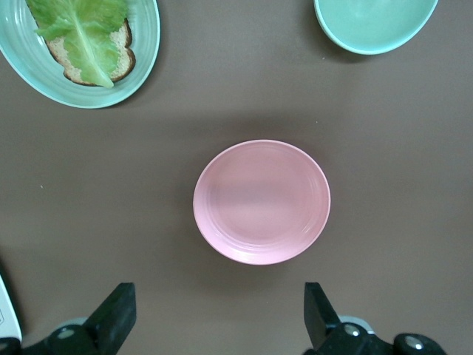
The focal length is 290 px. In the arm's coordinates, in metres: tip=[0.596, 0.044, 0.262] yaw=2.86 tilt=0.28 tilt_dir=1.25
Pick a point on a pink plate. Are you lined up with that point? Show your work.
Pink plate: pixel (261, 194)
Going straight down, the gripper lands at: (232, 158)
Gap right in the picture ≈ 0.043 m
Gap up in the picture ≈ -0.057 m
Picture right, in the arm's axes = (cos(yaw), sin(yaw)) = (cos(2.86), sin(2.86)) = (-0.961, 0.278)
Picture up, in the arm's axes = (-sin(yaw), cos(yaw)) = (-0.278, -0.961)
Move = gap right × picture right + gap up × picture up = 0.043 × (-0.961, 0.278) + (-0.057) × (-0.278, -0.961) = (-0.025, 0.067) m
New position = tip + move = (0.596, 0.044) + (-0.025, 0.067) = (0.571, 0.111) m
Length of the move = √((-0.025)² + 0.067²) = 0.072 m
Lined up (within 0.02 m)? 0.072 ≥ 0.02, so no
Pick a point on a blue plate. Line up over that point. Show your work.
Blue plate: pixel (363, 26)
Going straight down, the gripper lands at: (232, 158)
Gap right in the picture ≈ 0.162 m
Gap up in the picture ≈ 0.166 m
Picture right, in the arm's axes = (cos(yaw), sin(yaw)) = (cos(2.86), sin(2.86)) = (-0.961, 0.278)
Picture up, in the arm's axes = (-sin(yaw), cos(yaw)) = (-0.278, -0.961)
Move = gap right × picture right + gap up × picture up = 0.162 × (-0.961, 0.278) + 0.166 × (-0.278, -0.961) = (-0.202, -0.114) m
New position = tip + move = (0.596, 0.044) + (-0.202, -0.114) = (0.394, -0.070) m
Length of the move = √((-0.202)² + (-0.114)²) = 0.232 m
Already lined up (within 0.02 m)? 0.232 ≥ 0.02, so no
